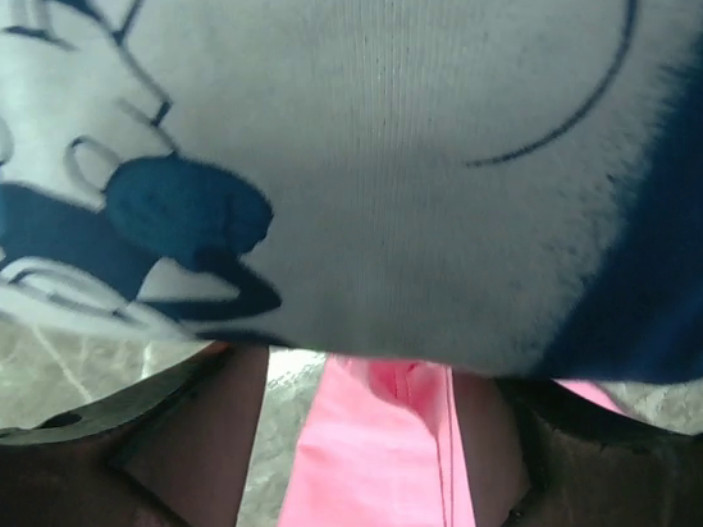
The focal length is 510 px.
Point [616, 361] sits 8.0 cm from the camera.
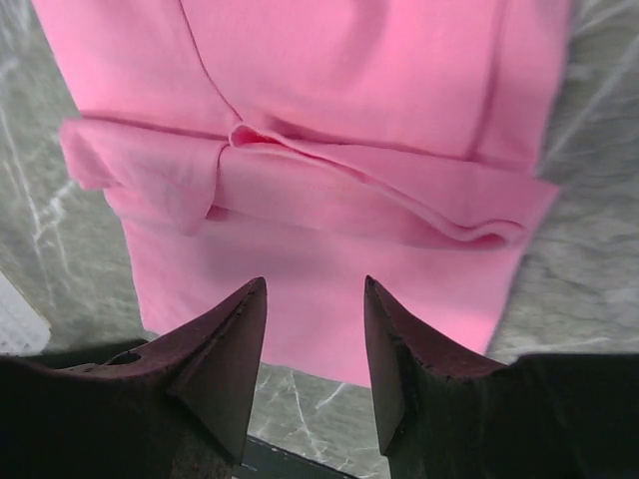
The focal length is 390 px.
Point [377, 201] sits 16.9 cm from the camera.
